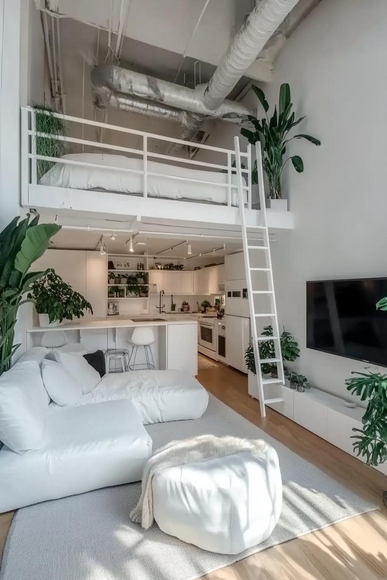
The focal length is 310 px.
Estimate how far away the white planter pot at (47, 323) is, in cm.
392.4
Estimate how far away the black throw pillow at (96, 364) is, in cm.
372.1
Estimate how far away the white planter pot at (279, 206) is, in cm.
392.0
